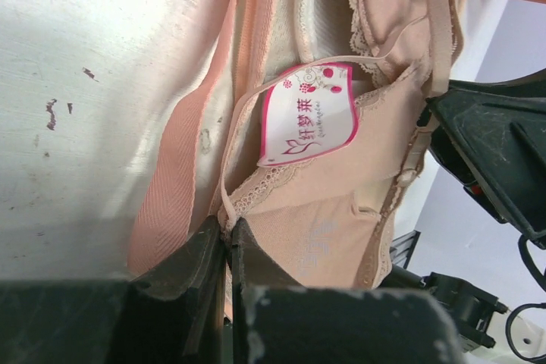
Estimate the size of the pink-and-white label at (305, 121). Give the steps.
Actual size ≈ 4.2 cm
Edges: (301, 70), (309, 157)
Apparent size = sqrt((309 - 301)^2 + (157 - 70)^2) = 87 px
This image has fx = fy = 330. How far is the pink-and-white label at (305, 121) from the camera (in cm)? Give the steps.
Distance = focal length * actual size / apparent size = 330 * 4.2 / 87 = 15.9 cm
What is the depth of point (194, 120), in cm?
12.2
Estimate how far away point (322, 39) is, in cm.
16.5
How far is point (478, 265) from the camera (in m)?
0.672
